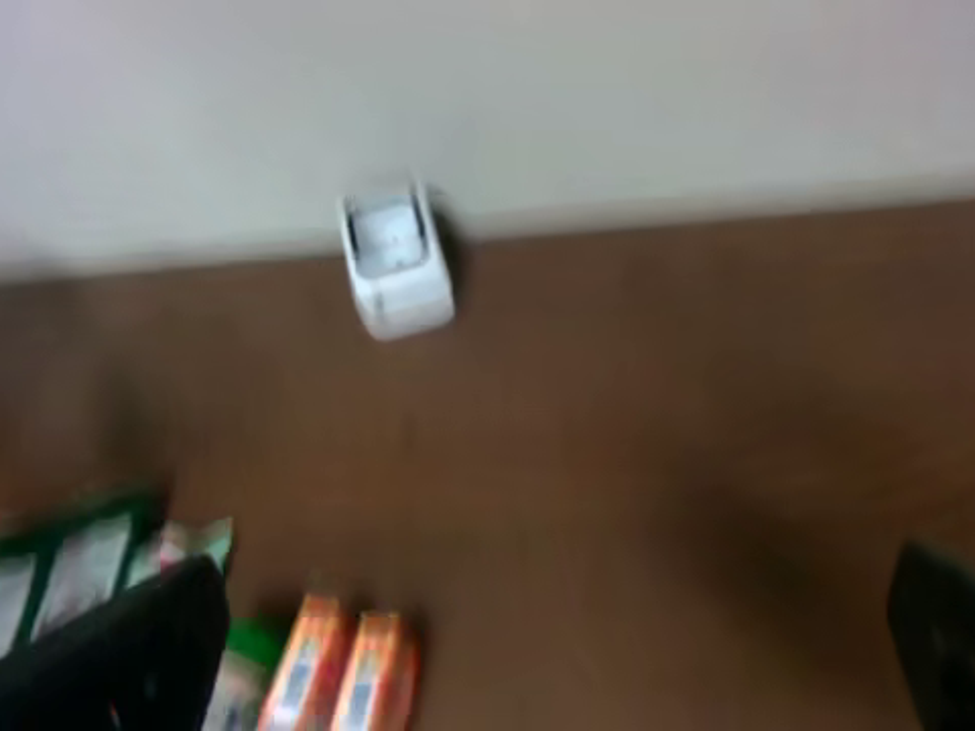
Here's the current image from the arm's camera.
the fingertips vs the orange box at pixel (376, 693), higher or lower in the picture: Higher.
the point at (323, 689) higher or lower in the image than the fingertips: Lower.
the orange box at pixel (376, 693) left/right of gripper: Left.
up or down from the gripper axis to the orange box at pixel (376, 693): Down.
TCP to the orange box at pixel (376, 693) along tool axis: 21 cm.
